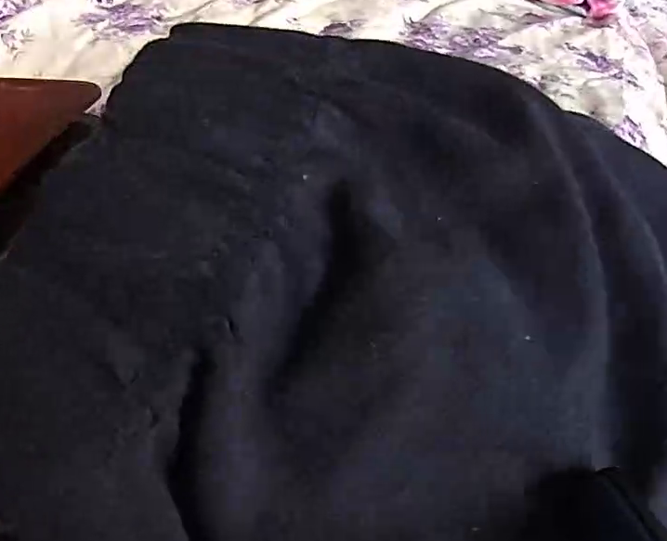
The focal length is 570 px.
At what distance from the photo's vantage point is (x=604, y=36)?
0.337m

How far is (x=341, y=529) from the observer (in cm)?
7.6

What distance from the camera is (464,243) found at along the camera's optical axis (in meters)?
0.099

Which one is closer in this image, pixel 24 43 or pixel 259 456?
pixel 259 456

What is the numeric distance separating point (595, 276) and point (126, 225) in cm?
8.4

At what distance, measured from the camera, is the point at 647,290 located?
0.337 feet

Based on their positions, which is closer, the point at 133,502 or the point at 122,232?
the point at 133,502

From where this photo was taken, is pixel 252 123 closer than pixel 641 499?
No

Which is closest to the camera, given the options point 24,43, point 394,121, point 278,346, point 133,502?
point 133,502

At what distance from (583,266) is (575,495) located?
0.041m

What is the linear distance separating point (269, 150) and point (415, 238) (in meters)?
0.032

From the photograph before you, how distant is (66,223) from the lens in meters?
0.092

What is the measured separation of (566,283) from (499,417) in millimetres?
27

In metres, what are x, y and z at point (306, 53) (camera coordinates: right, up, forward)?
(-0.006, 0.049, 0.123)

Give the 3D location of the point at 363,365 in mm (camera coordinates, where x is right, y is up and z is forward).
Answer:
(5, -15, 89)

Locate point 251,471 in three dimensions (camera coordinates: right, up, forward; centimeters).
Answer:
(-1.2, -2.9, 7.8)

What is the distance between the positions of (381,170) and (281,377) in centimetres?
4.3

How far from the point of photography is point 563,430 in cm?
8.9

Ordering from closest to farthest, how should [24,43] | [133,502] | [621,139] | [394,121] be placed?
1. [133,502]
2. [394,121]
3. [621,139]
4. [24,43]

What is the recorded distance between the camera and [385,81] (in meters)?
0.117

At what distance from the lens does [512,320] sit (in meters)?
0.093

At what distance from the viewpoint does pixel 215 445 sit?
7.7 cm

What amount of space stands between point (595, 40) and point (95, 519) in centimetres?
38.4
